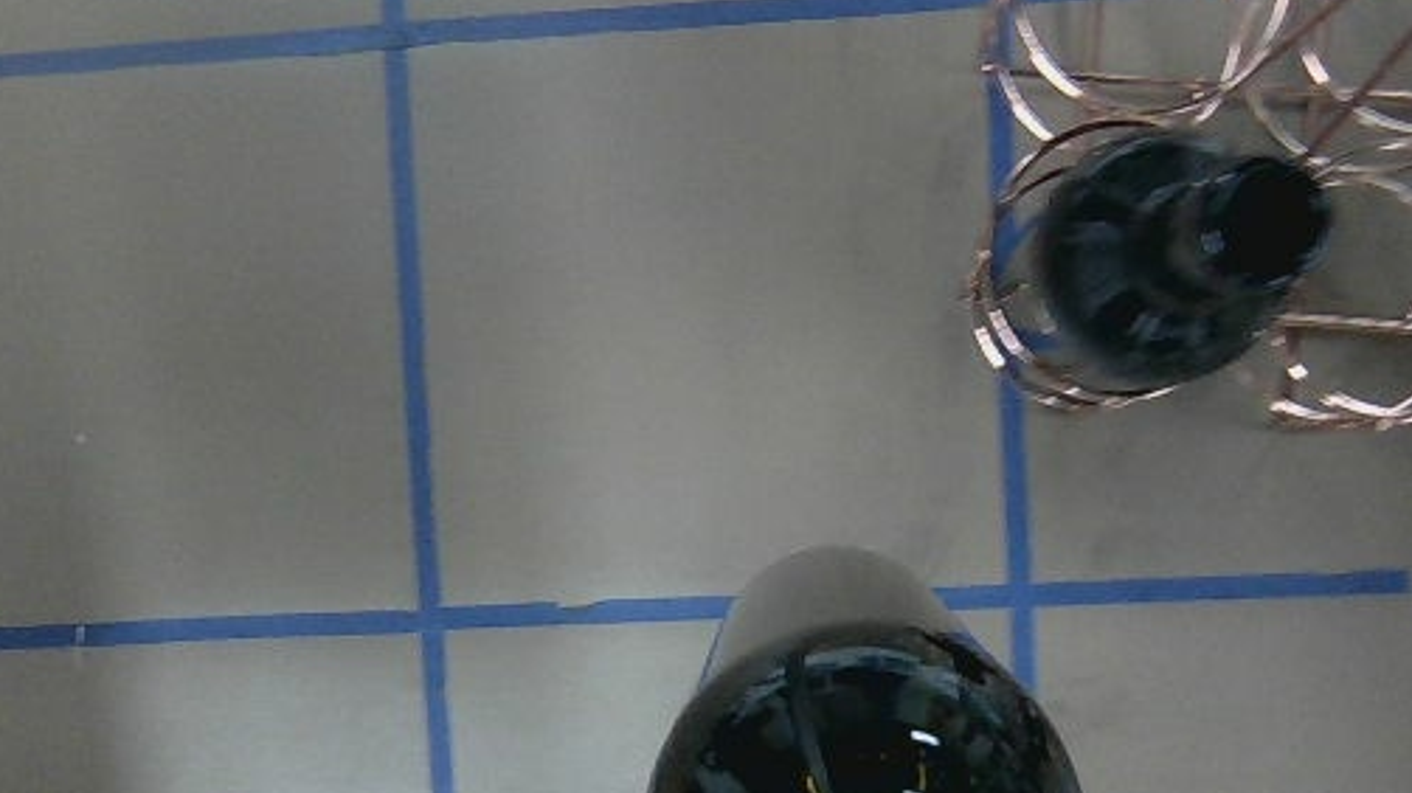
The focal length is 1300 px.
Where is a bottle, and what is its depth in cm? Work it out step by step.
Location: (1174, 243)
Edges: (1160, 135), (1211, 368)
Apparent size = √((1211 - 1160)² + (368 - 135)²) = 239 px
True size ≈ 6.7 cm
Distance from the camera = focal length · true size / apparent size = 1300 · 6.7 / 239 = 36.4 cm
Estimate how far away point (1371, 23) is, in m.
0.493
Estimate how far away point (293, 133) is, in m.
0.524
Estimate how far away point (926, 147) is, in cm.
50.8
